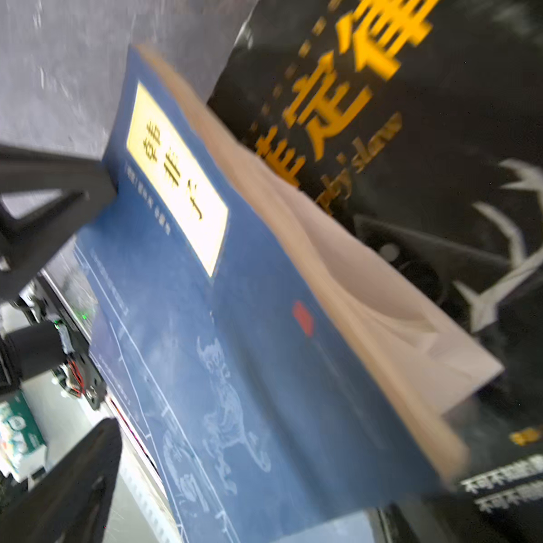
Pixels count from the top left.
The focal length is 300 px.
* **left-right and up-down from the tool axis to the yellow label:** 3.0cm left, then 6.5cm up
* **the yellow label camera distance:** 13.3cm
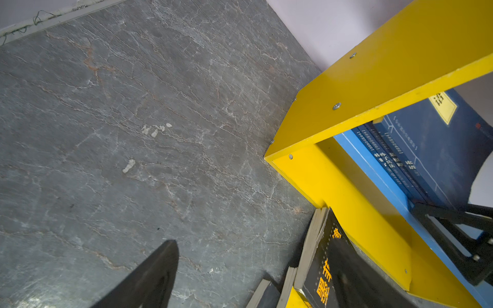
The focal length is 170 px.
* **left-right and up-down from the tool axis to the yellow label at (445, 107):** 26.3cm right, then 3.4cm up
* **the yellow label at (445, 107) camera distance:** 23.0cm
